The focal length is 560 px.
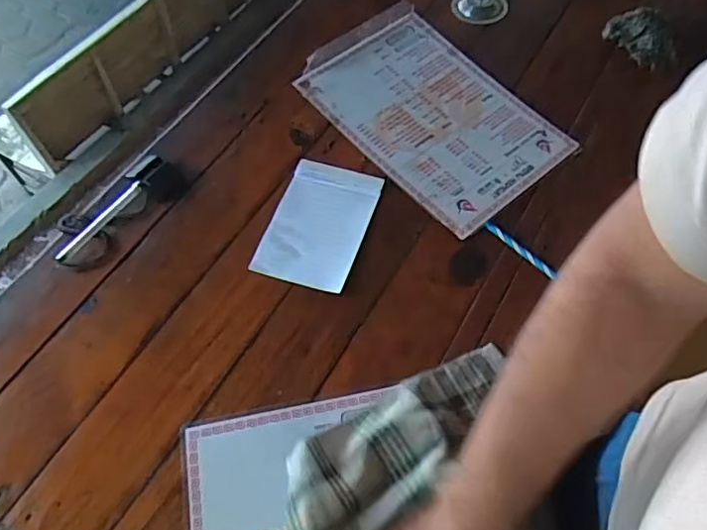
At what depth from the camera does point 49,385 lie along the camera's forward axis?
54.4cm

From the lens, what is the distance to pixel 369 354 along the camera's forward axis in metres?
0.56

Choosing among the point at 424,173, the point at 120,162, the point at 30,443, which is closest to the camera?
the point at 30,443

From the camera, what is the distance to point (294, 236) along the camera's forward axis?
0.62 meters

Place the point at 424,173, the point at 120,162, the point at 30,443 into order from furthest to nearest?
the point at 120,162 > the point at 424,173 > the point at 30,443

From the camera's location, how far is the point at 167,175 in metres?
0.65

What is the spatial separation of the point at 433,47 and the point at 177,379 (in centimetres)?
53.9

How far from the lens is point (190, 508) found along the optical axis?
0.49 meters

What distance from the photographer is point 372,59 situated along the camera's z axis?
29.09 inches

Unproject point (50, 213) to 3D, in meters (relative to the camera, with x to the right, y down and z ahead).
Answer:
(-1.173, -0.200, 2.146)

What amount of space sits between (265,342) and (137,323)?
14.1 centimetres

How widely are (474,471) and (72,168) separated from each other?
2.20 metres

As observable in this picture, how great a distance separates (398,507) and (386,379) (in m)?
0.13

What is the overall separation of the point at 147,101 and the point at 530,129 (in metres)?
2.18

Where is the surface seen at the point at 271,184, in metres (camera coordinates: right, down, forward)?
(-0.100, -0.098, 0.680)

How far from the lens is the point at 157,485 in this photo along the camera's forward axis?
0.50 metres

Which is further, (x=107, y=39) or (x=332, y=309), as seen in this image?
(x=107, y=39)

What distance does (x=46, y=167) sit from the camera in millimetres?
2156

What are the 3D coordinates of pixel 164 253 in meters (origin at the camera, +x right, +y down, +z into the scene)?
(-0.212, -0.013, 0.622)

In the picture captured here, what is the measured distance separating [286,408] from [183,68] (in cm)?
241.3

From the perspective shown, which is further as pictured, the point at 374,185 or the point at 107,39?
the point at 107,39

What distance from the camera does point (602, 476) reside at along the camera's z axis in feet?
1.61

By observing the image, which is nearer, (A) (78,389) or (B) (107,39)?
(A) (78,389)
